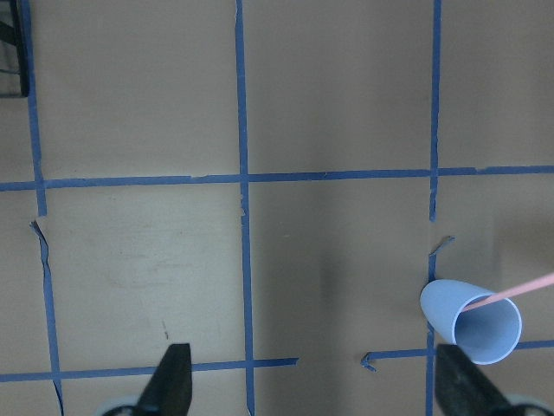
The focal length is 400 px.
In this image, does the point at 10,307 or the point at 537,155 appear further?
the point at 537,155

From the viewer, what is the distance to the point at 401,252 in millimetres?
517

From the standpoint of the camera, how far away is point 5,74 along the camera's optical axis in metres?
0.451

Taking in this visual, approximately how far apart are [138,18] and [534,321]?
0.637 m

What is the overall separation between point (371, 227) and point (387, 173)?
0.071 meters

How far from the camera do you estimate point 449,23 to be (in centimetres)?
49.1

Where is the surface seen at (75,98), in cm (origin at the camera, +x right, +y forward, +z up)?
(-23.9, 46.5, 12.7)

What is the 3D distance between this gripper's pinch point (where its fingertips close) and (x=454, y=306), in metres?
0.329

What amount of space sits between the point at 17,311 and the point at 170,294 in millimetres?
184

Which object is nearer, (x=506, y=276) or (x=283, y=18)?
(x=283, y=18)

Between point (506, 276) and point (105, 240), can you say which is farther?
point (506, 276)

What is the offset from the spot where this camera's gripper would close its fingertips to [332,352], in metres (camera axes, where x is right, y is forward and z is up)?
(0.056, 0.363, -0.131)

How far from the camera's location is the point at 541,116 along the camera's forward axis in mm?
512

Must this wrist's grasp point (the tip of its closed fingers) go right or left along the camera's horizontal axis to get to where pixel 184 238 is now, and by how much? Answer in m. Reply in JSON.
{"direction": "left", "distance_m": 0.130}

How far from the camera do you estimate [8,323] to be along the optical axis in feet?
1.598

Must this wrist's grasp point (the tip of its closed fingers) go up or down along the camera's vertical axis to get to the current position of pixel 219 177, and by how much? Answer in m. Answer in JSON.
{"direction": "up", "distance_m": 0.095}

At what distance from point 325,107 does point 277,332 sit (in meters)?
0.290

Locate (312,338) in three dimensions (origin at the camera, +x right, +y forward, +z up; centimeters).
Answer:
(4.2, 52.0, -17.0)

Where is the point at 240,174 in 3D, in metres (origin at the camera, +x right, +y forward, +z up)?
(-0.050, 0.490, 0.040)

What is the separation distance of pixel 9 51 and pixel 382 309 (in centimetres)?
54.0

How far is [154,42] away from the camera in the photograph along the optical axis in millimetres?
466

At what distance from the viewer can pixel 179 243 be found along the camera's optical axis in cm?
49.3

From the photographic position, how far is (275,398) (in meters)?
0.524

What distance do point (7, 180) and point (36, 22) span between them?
0.184m

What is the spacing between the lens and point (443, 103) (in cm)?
50.0
